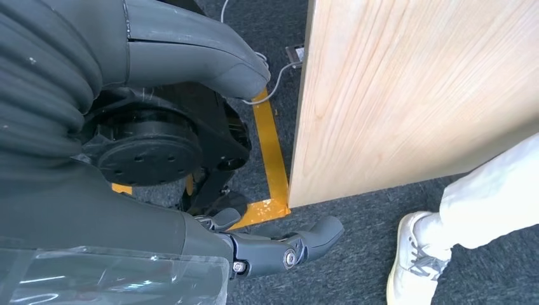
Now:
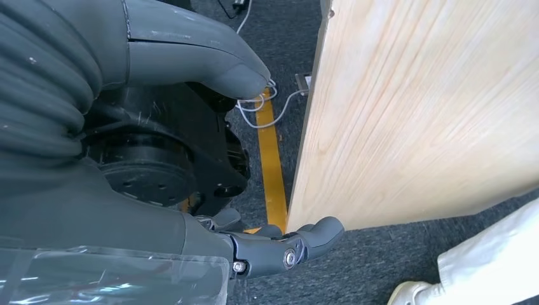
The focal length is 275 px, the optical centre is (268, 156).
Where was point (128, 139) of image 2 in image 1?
[135, 116]
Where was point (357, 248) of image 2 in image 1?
[357, 212]
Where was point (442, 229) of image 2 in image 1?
[437, 187]
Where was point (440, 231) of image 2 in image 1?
[436, 190]
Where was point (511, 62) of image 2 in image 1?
[495, 12]
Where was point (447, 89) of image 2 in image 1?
[435, 44]
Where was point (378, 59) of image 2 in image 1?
[368, 18]
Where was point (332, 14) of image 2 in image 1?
out of view
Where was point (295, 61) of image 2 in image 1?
[284, 34]
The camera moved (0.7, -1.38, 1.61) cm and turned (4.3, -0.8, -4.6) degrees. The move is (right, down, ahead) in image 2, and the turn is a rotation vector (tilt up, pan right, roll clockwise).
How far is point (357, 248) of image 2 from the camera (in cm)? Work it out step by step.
In image 1: (357, 212)
Lens distortion: small
Without the rotation = (357, 212) rotated by (-4.3, 0.8, 4.6) degrees = (357, 242)
Parallax in y = 242 - 248 = -6 px, too small to triangulate
Depth ≈ 73.2 cm
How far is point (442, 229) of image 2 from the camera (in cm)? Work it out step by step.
In image 1: (437, 187)
Lens distortion: small
Without the rotation = (437, 187) rotated by (-4.3, 0.8, 4.6) degrees = (441, 222)
Parallax in y = 222 - 229 = -7 px, too small to triangulate
Depth ≈ 75.5 cm
